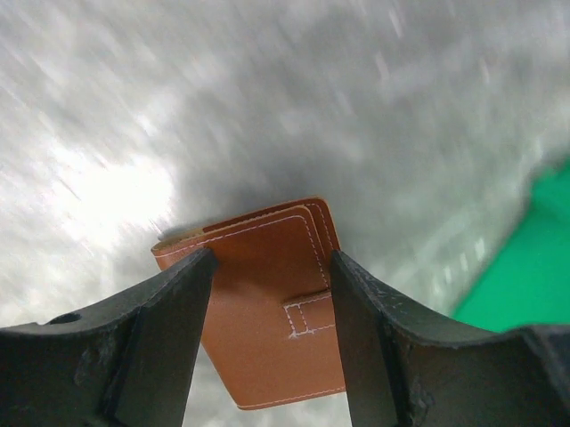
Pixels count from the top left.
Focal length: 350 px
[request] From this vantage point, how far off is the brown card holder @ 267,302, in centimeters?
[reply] around 15.7 centimeters
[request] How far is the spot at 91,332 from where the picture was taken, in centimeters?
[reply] around 6.0 centimeters
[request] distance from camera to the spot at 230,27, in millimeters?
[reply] around 131 millimeters
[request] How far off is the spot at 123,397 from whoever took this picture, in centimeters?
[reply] around 6.7 centimeters
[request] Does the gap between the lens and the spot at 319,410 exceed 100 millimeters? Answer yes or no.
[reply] yes
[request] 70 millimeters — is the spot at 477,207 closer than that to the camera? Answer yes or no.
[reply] no
